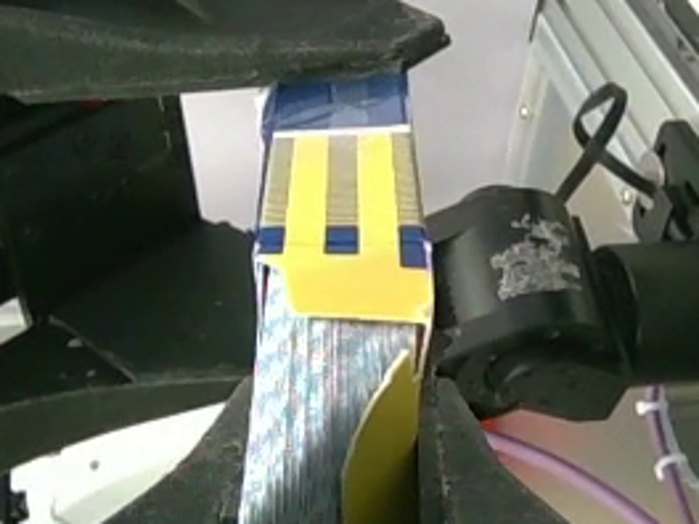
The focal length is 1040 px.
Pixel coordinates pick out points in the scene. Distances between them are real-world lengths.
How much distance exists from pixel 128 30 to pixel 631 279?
0.967ft

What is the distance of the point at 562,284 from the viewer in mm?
392

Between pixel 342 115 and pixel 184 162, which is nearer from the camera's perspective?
pixel 342 115

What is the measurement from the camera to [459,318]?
392 mm

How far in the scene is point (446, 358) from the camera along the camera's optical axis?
1.268ft

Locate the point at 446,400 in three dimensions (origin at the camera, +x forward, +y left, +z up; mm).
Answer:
(130, -12, -17)

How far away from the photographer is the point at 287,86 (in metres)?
0.170

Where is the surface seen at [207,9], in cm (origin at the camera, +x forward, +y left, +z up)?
(18.4, 2.5, 4.4)

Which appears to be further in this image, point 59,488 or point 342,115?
point 59,488

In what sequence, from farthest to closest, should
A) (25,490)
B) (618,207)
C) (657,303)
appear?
1. (618,207)
2. (25,490)
3. (657,303)

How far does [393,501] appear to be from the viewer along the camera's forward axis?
11.4 centimetres

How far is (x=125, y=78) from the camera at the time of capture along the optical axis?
17.4 centimetres

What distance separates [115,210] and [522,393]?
0.709 feet

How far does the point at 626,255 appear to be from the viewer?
43.2 cm

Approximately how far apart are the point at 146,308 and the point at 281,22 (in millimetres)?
73

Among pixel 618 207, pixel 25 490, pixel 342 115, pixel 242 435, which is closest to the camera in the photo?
pixel 242 435

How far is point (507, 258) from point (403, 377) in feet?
0.947

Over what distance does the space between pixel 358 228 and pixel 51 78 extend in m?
0.069

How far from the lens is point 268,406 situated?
0.110 metres

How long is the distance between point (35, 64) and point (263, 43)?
3.7 centimetres

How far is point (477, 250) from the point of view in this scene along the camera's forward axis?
40.5cm

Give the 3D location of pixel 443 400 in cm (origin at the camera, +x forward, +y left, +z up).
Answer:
(12.9, -1.2, -1.7)

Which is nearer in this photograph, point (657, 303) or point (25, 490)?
point (657, 303)
